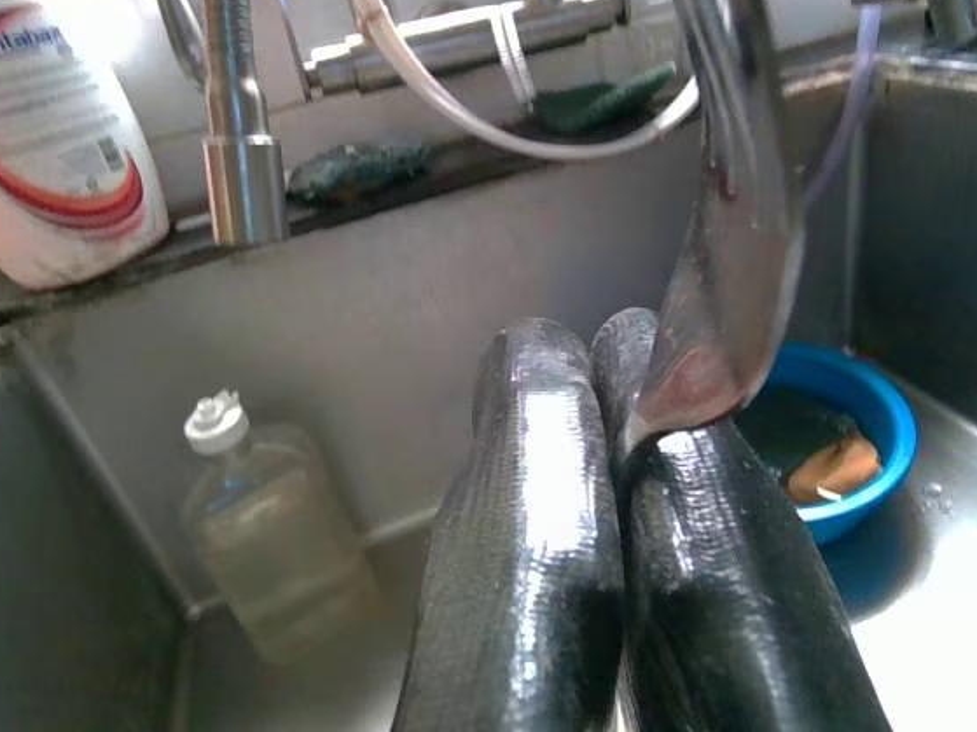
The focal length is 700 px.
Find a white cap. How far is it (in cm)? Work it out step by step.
Position in the image: (215, 427)
Edges: (204, 398), (227, 449)
Apparent size = sqrt((227 - 204)^2 + (449 - 398)^2) = 56 px
Real size ≈ 2.7 cm
Distance = focal length * real size / apparent size = 700 * 2.7 / 56 = 33.8 cm
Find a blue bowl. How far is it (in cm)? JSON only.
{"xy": [825, 374], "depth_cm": 45.1}
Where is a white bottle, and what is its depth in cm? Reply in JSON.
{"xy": [278, 547], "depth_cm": 36.1}
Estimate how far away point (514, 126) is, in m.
0.409
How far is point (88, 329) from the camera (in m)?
0.345
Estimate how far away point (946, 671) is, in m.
0.320
